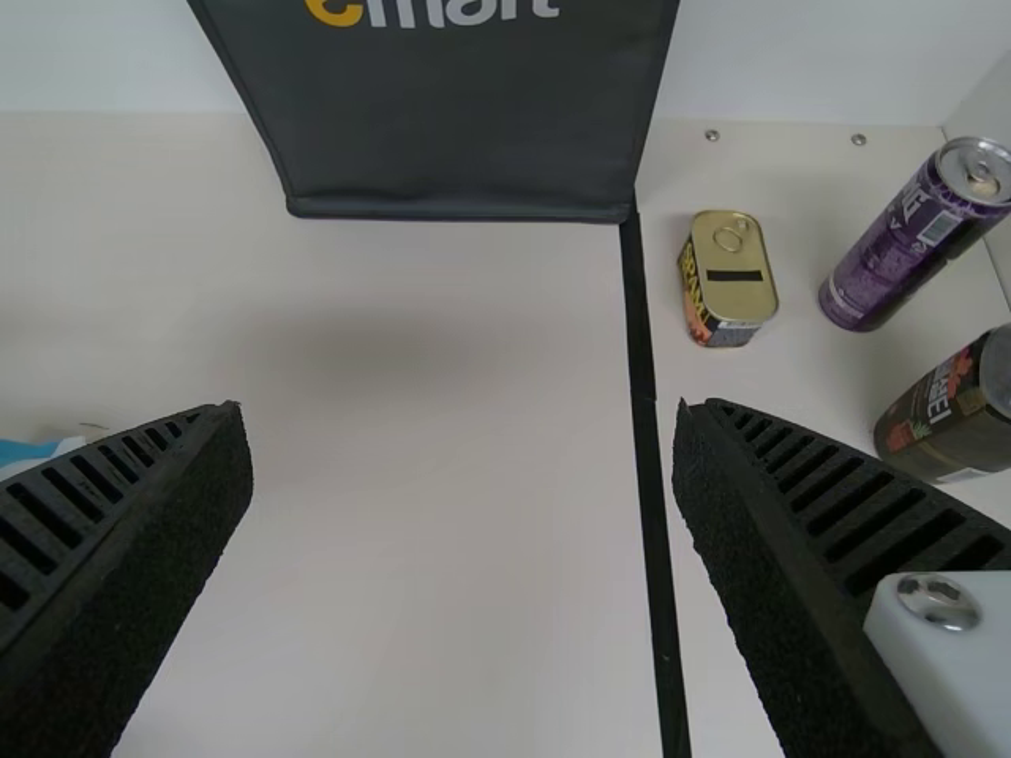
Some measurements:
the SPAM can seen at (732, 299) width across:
6.3 centimeters
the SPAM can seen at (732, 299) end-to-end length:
10.9 centimeters
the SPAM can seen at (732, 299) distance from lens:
45.5 centimeters
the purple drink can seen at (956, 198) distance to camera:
36.9 centimeters
